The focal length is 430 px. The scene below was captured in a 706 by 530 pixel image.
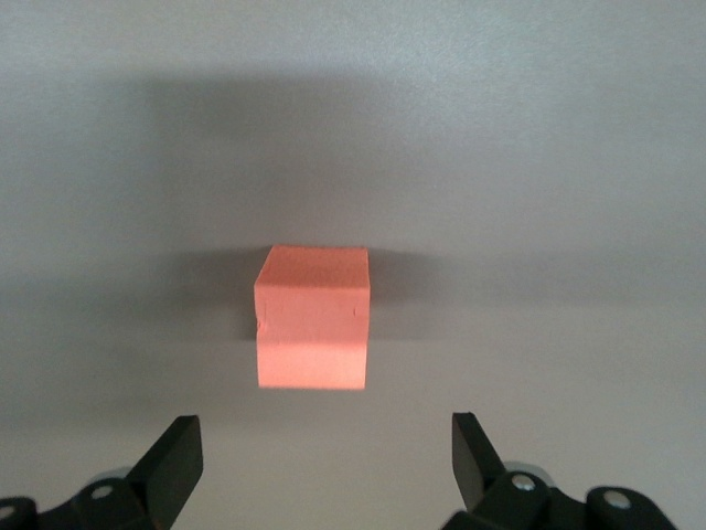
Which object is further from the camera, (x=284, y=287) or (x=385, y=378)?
(x=385, y=378)

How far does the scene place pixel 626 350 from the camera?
0.30m

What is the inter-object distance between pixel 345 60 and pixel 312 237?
4.09 inches

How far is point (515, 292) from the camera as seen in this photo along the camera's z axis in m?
0.28

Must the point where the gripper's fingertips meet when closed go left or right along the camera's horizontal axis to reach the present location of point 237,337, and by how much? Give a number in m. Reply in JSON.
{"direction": "left", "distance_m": 0.072}

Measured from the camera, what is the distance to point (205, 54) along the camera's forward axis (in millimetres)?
230

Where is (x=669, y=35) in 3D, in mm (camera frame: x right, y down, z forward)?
(166, -122, 225)

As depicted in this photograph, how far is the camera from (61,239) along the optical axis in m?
0.27

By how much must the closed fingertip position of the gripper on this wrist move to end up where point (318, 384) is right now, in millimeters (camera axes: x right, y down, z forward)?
(-10, 5, 72)

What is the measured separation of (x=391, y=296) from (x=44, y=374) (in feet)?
0.85

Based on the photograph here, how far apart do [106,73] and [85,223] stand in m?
0.09

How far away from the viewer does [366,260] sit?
0.847ft

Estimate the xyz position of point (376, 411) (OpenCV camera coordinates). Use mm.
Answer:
(16, 109, 321)

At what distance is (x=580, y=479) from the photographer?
348mm

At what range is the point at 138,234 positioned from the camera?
0.883 feet

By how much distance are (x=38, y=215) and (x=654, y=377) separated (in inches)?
17.09

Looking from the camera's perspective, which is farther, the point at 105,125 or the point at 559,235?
the point at 559,235

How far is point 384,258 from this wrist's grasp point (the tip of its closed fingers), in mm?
131

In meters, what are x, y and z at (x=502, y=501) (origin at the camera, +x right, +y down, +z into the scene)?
(0.034, 0.054, 0.098)

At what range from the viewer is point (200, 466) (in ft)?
0.49

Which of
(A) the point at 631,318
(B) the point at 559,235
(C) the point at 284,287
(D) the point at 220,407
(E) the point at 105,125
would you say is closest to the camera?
(C) the point at 284,287

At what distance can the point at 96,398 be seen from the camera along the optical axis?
1.045 feet

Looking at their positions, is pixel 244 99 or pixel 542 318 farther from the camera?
pixel 542 318

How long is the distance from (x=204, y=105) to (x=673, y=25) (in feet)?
0.84

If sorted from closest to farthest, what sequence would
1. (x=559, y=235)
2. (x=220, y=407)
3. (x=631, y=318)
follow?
(x=559, y=235) < (x=631, y=318) < (x=220, y=407)

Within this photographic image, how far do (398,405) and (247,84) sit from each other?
0.24 m

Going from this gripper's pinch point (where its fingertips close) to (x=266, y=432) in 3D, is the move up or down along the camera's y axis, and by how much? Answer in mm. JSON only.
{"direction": "down", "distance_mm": 68}
